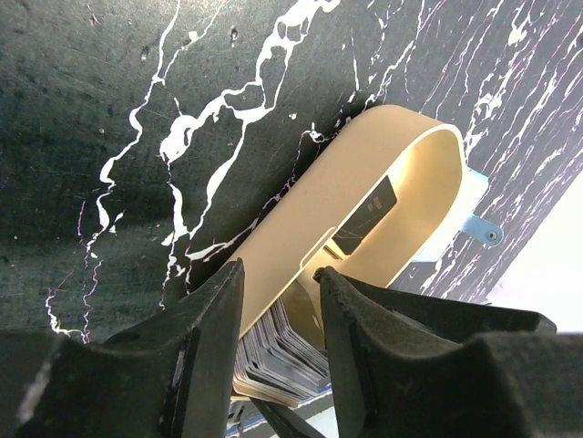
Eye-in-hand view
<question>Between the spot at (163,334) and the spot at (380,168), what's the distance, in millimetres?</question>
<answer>122 mm</answer>
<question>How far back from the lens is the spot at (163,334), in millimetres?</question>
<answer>74 mm</answer>
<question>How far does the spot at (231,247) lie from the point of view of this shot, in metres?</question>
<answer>0.195 m</answer>
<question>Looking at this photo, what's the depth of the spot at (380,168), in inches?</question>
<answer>6.4 in</answer>
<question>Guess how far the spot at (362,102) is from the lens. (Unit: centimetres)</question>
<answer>19.4 cm</answer>
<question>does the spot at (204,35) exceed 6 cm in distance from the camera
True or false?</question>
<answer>true</answer>
